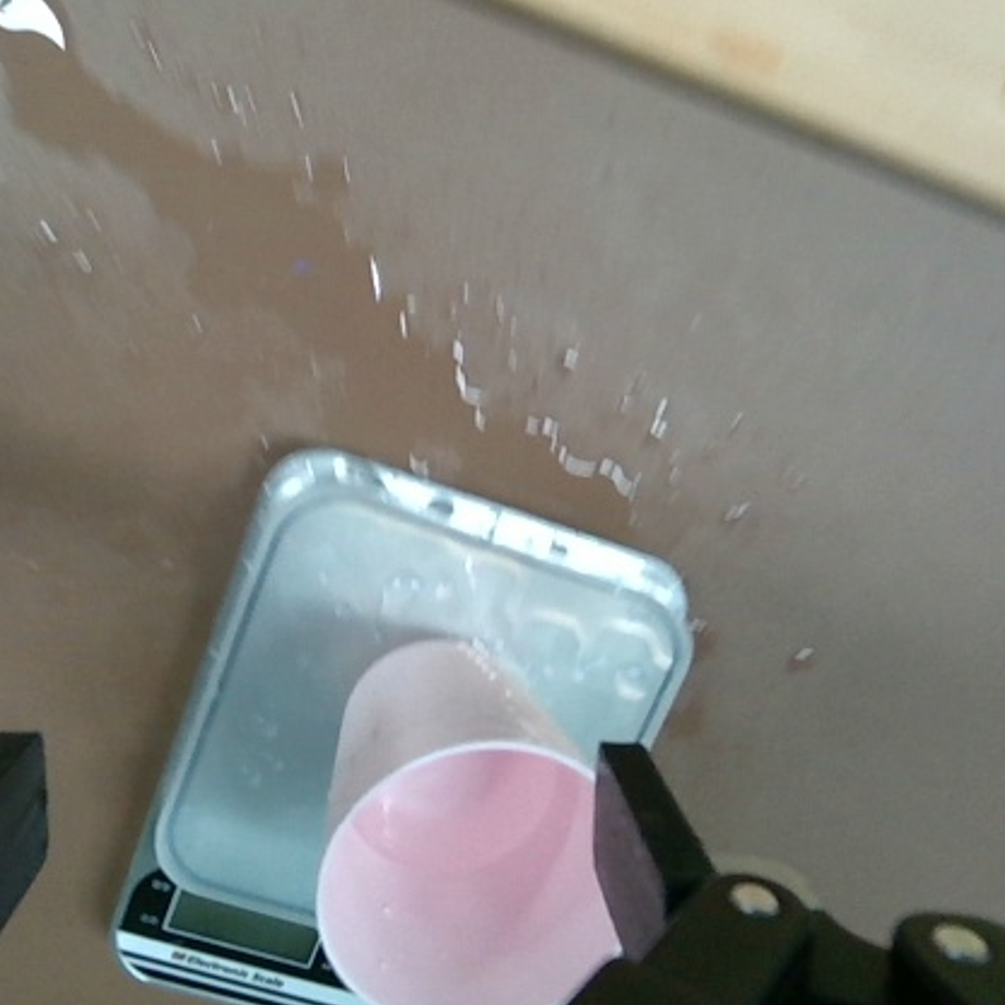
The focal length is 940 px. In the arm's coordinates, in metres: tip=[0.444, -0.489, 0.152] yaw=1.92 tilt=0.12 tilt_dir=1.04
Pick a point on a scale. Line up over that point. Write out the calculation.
Scale: pixel (369, 560)
Going straight down, the gripper lands at: (317, 577)
Gap right in the picture ~ 0.016 m
Gap up in the picture ~ 0.005 m
Picture right, in the arm's axes = (cos(yaw), sin(yaw)) = (cos(1.92), sin(1.92)) = (-0.342, 0.940)
Picture up, in the arm's axes = (-sin(yaw), cos(yaw)) = (-0.940, -0.342)
Move = gap right * picture right + gap up * picture up = 0.016 * (-0.342, 0.940) + 0.005 * (-0.940, -0.342) = (-0.010, 0.013) m
Target = tip + move = (0.444, -0.489) + (-0.010, 0.013) = (0.434, -0.476) m
Length of the move = sqrt((-0.010)**2 + 0.013**2) = 0.016 m
Lined up to begin with (within 0.02 m)? 0.016 < 0.02, so yes
